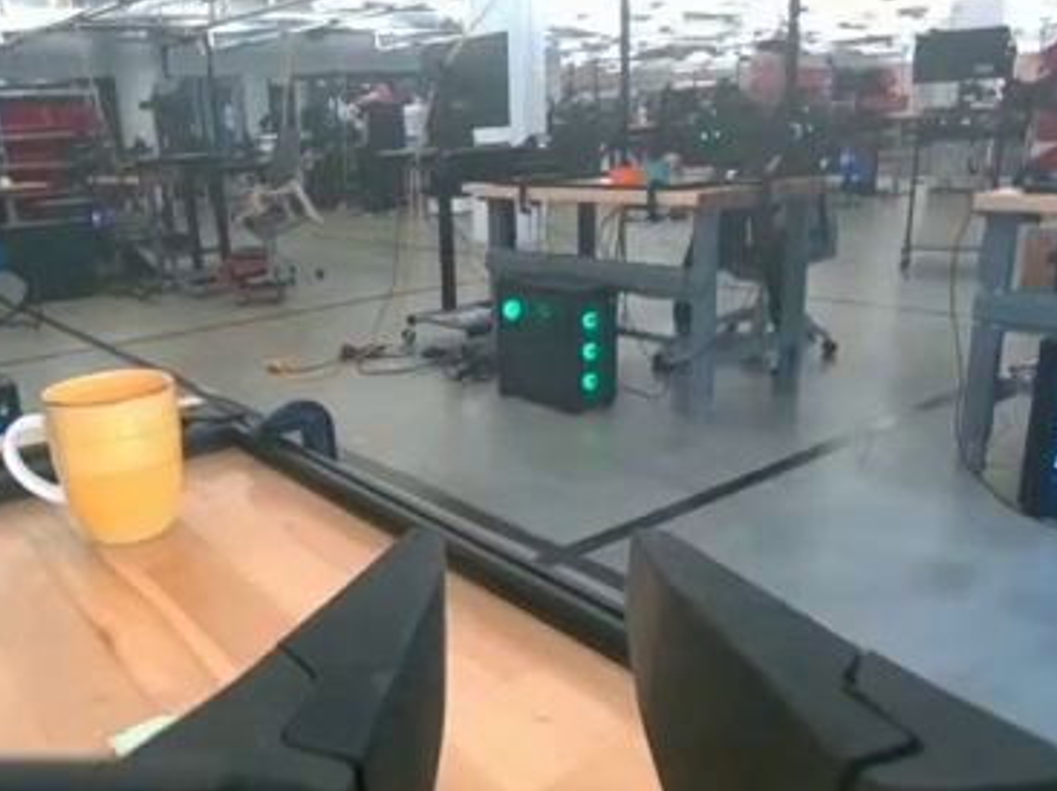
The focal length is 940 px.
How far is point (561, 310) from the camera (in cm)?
360.8
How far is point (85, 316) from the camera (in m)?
5.10
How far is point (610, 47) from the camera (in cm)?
457.9
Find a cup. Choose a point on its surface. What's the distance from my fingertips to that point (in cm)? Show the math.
Where the fingertips would meet: at (532, 592), depth ≈ 10.9 cm
Cup: at (108, 420), depth ≈ 59.4 cm
Forward = object depth - fingertip depth = 59.4 - 10.9 = 48.5 cm
Right of the fingertips ≈ -22.2 cm
Down from the fingertips ≈ -2.7 cm
Straight-line distance = √(forward² + right² + down²) = √(48.5² + (-22.2)² + (-2.7)²) = 53.4 cm
